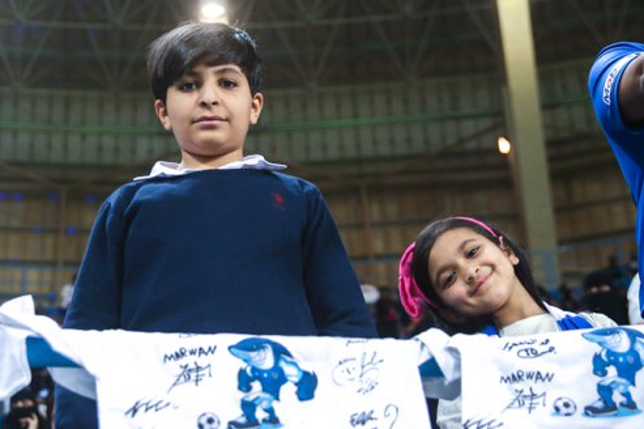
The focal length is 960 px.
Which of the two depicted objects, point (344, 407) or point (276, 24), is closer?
point (344, 407)

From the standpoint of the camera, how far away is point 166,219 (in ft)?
7.68

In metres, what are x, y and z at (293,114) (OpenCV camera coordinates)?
(-0.78, -2.67, 25.64)

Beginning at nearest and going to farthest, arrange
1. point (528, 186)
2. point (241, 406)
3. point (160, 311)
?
point (241, 406) < point (160, 311) < point (528, 186)

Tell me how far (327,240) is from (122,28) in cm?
2001

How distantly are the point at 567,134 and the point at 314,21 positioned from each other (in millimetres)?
7551

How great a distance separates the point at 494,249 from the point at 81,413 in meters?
1.43

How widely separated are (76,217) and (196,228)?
23564 millimetres

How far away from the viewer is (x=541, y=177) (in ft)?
56.4

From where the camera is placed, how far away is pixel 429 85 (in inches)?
1015

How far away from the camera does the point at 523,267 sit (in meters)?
3.10

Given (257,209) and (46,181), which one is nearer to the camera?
(257,209)

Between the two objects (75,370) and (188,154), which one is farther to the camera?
(188,154)

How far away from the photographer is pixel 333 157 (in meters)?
25.5

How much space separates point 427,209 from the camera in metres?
25.7

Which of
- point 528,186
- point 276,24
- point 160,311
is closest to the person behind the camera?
point 160,311

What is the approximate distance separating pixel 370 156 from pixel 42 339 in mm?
24076

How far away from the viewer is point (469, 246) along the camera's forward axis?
9.58 feet

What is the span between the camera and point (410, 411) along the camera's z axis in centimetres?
183

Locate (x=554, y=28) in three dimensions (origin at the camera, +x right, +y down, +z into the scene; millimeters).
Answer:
(5845, -4740, 25074)

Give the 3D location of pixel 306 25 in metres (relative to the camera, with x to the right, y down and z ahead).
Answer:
(-0.38, -4.52, 22.98)

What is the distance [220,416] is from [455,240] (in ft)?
4.51

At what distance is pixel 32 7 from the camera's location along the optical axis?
72.8 ft
